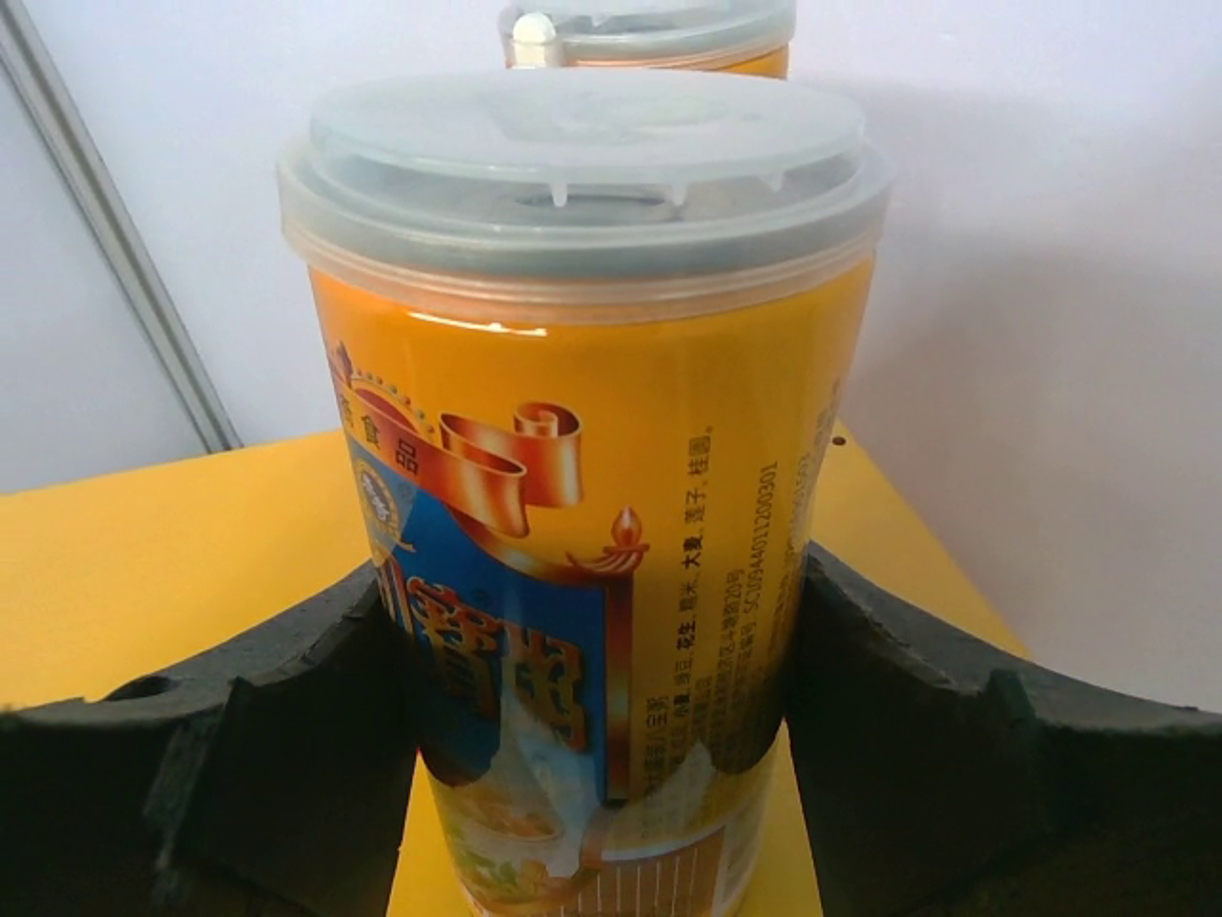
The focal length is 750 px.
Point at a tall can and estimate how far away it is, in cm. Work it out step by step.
Location: (732, 37)
Endpoints: (503, 39), (791, 39)
Span in the image = 791 - 503 = 288 px
Actual span ~ 6.0 cm
Distance = focal length * actual span / span in the image = 750 * 6.0 / 288 = 15.6 cm
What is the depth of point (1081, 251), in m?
0.293
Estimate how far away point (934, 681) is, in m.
0.076
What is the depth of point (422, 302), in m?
0.063
